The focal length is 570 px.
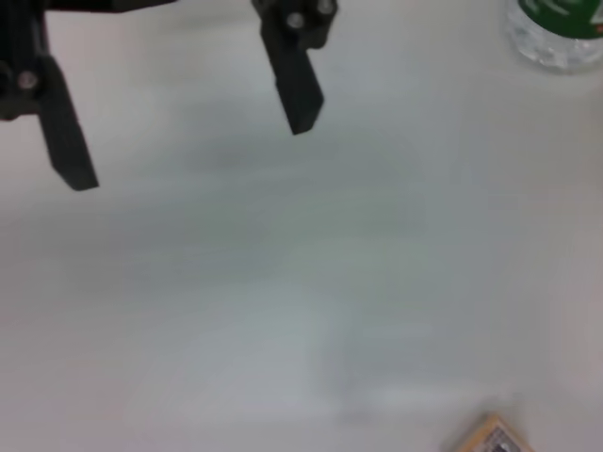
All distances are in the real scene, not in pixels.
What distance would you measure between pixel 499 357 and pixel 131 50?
240 mm

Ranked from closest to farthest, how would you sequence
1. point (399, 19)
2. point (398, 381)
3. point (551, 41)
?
point (398, 381), point (551, 41), point (399, 19)

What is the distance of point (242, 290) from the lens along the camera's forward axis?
26.0 centimetres

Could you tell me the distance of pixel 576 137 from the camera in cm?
28.2

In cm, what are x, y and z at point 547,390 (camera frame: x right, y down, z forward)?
(10.0, 6.8, 24.1)

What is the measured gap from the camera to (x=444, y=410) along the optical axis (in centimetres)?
24.0

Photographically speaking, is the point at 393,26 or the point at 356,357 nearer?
the point at 356,357

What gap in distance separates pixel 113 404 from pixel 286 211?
0.373 ft

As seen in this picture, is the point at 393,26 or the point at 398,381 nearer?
the point at 398,381

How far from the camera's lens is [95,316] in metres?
0.258

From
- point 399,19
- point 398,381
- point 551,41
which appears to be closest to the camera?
point 398,381

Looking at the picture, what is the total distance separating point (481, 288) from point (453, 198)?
45 millimetres

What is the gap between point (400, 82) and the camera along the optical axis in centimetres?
29.6

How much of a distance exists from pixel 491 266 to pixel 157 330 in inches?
6.02

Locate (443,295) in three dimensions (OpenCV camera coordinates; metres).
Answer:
(0.061, 0.031, 0.257)

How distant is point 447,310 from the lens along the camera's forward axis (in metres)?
0.254

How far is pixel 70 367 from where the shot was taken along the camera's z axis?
25.1 centimetres

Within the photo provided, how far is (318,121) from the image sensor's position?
0.290 metres

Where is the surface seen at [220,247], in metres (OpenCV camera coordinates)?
(-0.041, 0.009, 0.268)

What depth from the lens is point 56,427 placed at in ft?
0.794

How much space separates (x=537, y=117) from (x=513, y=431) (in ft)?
0.498

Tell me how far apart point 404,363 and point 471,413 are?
0.033 m
